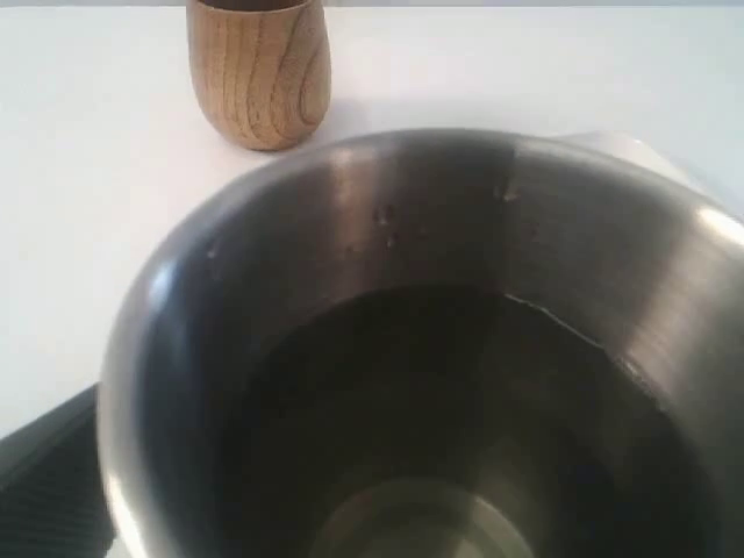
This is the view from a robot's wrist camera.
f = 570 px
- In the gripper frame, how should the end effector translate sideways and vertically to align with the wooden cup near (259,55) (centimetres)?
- left: 6 centimetres / up: 6 centimetres
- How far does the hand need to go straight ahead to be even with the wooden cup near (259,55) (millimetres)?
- 198 millimetres
